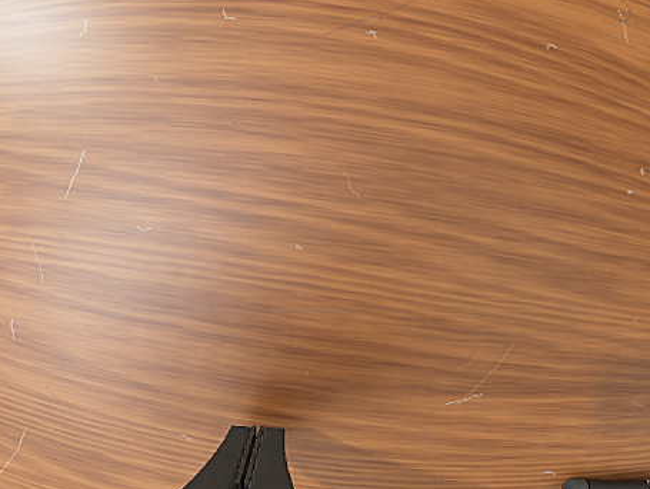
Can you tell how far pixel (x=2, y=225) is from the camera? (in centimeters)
roughly 13.2 centimeters
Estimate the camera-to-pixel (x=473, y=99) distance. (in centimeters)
roughly 12.7 centimeters
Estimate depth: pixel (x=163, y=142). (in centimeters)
roughly 12.9 centimeters
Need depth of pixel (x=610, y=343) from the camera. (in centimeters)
roughly 13.9 centimeters
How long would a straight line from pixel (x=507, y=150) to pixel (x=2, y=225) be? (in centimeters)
roughly 16.8 centimeters
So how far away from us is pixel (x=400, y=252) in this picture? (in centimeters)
roughly 13.4 centimeters
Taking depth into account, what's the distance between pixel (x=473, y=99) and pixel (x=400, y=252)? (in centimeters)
roughly 5.1 centimeters
